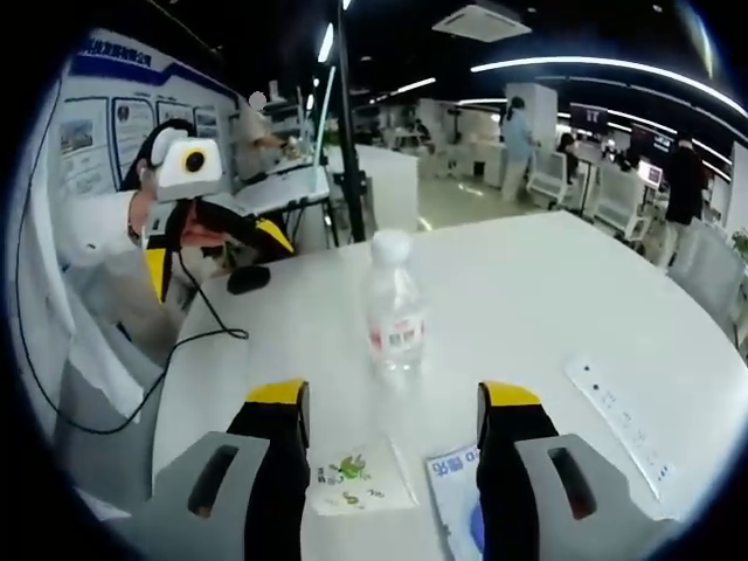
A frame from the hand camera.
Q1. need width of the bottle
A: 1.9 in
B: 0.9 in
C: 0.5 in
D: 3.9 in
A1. A

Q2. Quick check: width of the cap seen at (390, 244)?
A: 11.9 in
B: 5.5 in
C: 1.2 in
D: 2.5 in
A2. C

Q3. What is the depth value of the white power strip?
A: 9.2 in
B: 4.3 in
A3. A

